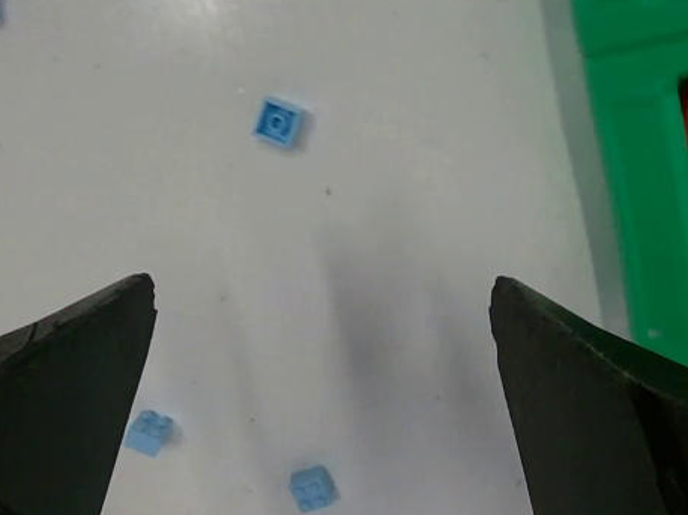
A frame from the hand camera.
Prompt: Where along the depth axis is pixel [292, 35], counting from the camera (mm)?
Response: ~227 millimetres

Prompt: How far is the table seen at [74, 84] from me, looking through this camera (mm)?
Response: ~240 millimetres

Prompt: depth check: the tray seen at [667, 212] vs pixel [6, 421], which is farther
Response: The tray seen at [667, 212]

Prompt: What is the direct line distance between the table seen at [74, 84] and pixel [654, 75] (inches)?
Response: ~8.6 inches

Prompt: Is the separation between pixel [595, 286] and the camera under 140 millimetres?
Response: No

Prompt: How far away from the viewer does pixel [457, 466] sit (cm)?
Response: ~28.4 centimetres

